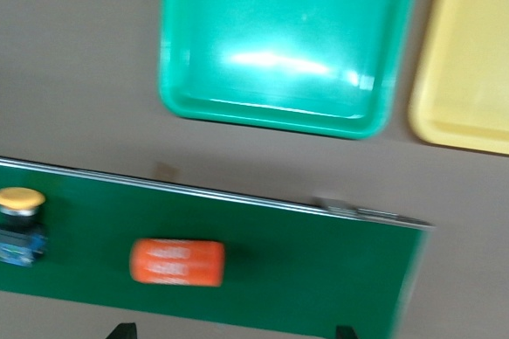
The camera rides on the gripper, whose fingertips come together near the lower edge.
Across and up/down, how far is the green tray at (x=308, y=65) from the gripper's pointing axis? Move 2.6 in right and 7.7 in up.
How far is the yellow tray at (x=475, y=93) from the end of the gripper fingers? That's about 15.3 in.
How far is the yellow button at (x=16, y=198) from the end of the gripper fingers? That's about 11.8 in.
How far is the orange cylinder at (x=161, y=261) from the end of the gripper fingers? That's about 6.4 in.
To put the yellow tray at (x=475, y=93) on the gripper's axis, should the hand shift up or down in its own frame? Shift up.
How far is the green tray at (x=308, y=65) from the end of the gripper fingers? That's about 12.4 in.
